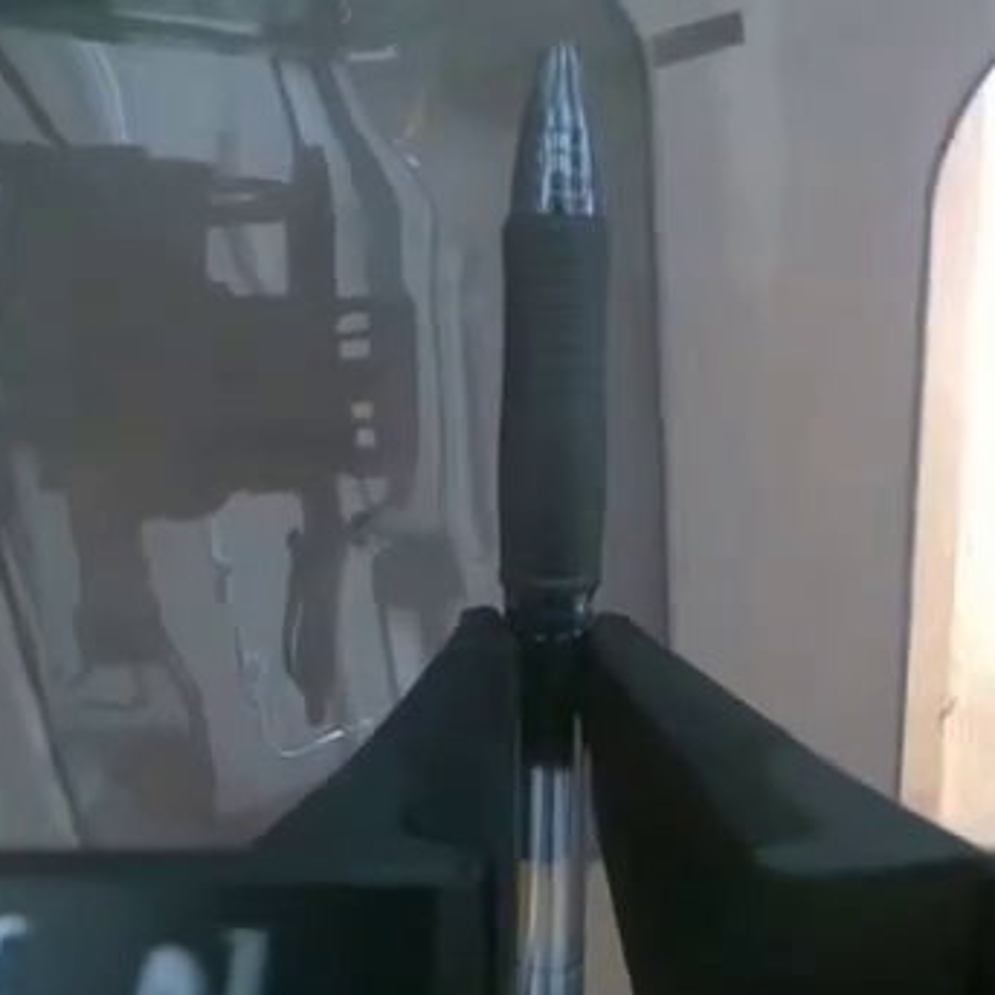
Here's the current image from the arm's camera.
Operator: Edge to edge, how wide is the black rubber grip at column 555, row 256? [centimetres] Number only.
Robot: 1.1
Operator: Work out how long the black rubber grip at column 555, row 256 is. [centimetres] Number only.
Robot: 4.1
